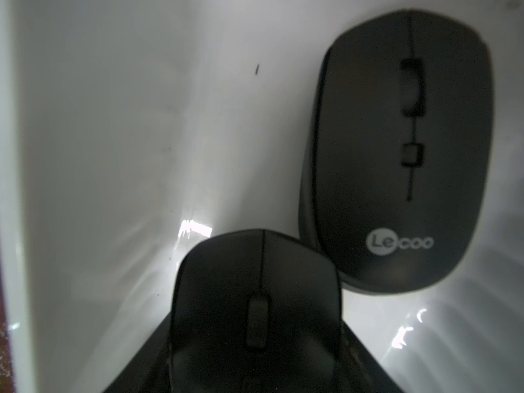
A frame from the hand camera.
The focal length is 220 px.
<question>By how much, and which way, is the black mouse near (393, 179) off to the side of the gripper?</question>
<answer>Right: 4.5 cm</answer>
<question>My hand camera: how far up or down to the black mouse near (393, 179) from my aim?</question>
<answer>Up: 6.0 cm</answer>
